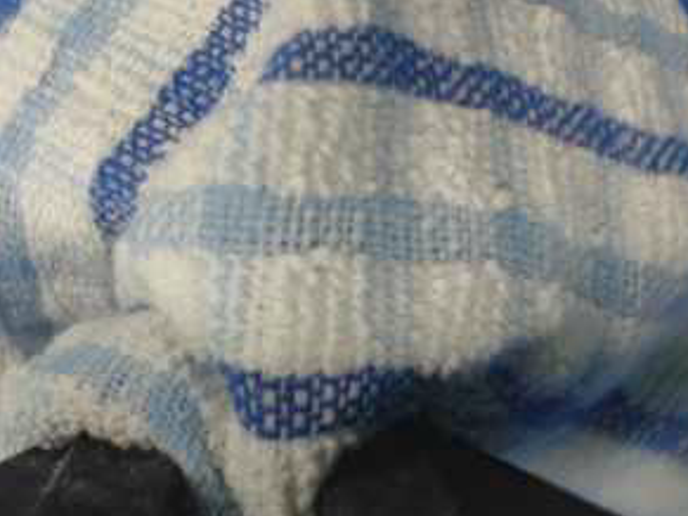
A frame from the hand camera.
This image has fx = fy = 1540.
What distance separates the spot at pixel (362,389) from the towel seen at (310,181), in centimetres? 1.7 cm
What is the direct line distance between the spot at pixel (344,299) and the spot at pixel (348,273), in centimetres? 0.2 cm
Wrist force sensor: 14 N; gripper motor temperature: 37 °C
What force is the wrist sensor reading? 14 N
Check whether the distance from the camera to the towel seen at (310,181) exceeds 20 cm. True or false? false
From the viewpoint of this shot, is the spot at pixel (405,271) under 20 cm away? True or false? true
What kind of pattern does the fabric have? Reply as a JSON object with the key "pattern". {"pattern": "stripes"}
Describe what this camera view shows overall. A crumpled cloth with white, light blue and dark blue areas fills most of the view. Dark shapes, probably the gripper's fingers, are visible along the bottom edge. The picture is somewhat blurry, especially toward the lower right.
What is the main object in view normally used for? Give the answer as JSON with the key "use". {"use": "drying or wiping things"}
